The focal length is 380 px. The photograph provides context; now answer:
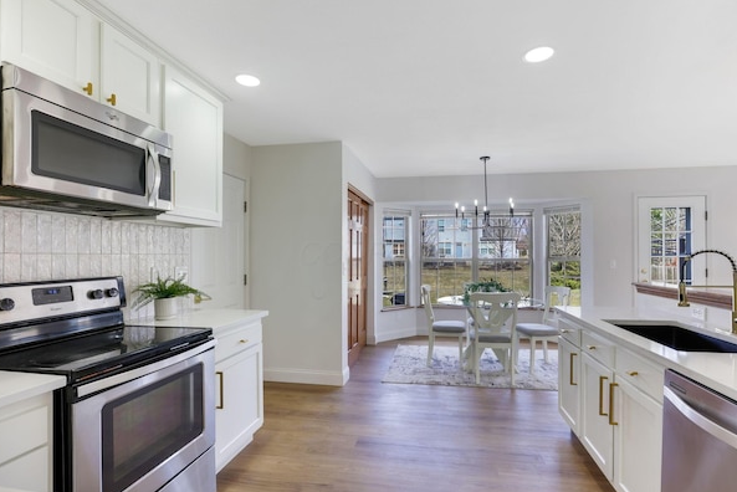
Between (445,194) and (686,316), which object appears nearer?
(686,316)

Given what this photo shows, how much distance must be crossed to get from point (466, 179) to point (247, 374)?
157 inches

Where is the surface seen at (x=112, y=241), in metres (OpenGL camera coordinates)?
(-1.42, 0.02, -2.15)

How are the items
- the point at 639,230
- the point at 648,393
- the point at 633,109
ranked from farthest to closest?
the point at 639,230 → the point at 633,109 → the point at 648,393

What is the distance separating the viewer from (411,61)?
2185mm

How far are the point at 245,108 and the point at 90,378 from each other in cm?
221

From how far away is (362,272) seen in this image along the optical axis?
4924 millimetres

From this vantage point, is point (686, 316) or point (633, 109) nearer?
point (686, 316)

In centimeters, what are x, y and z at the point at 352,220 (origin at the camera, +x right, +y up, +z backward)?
(-18, 29, -437)

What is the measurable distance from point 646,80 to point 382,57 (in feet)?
5.50

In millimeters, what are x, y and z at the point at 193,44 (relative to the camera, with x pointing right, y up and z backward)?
(-928, 1071, -2056)

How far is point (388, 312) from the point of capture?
18.4 ft

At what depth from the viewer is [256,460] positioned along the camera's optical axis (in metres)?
2.32

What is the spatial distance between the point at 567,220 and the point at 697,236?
1499 millimetres

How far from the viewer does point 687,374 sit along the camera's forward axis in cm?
126

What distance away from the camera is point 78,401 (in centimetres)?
120

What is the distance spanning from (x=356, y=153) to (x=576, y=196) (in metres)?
3.00

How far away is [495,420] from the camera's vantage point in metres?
2.82

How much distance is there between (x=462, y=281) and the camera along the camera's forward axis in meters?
6.00

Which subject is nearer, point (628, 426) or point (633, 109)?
point (628, 426)

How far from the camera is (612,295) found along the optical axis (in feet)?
15.8

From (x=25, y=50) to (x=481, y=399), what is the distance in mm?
3531

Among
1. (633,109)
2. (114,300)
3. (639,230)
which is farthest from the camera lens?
(639,230)
